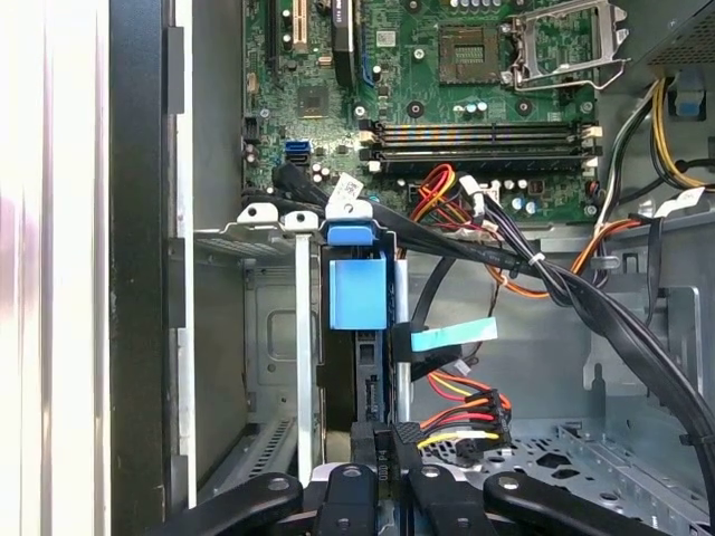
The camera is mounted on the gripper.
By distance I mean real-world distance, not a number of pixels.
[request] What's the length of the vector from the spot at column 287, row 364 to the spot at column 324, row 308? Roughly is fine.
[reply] 16 centimetres
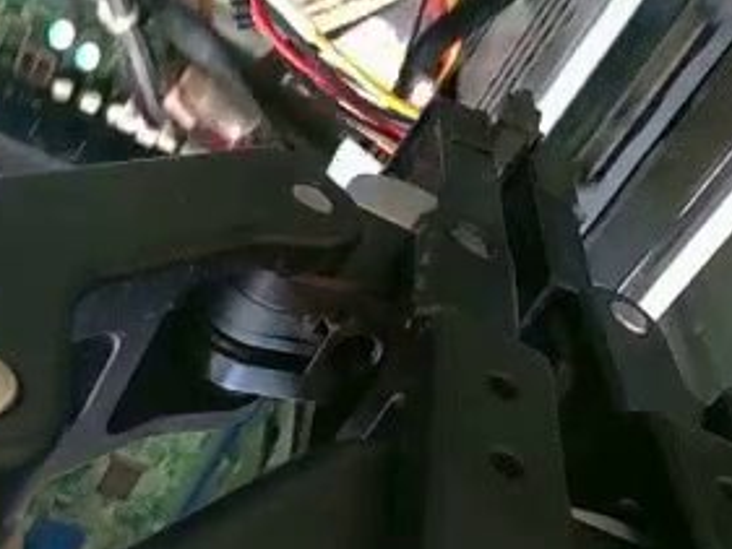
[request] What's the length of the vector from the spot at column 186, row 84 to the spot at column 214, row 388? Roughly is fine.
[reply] 18 centimetres
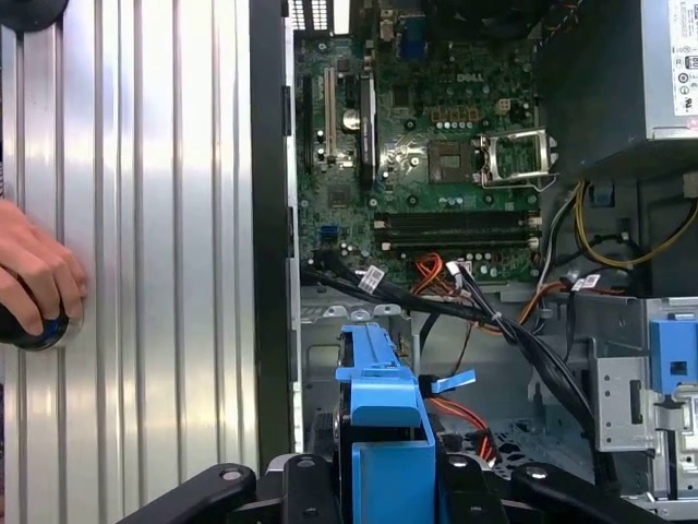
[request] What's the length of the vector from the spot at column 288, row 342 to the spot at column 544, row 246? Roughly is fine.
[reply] 29 centimetres
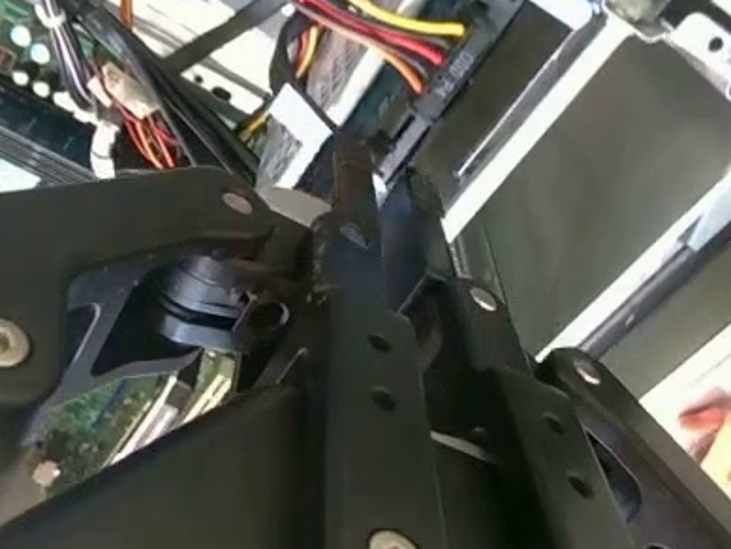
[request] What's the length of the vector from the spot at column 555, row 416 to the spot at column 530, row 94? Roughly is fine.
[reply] 9 centimetres
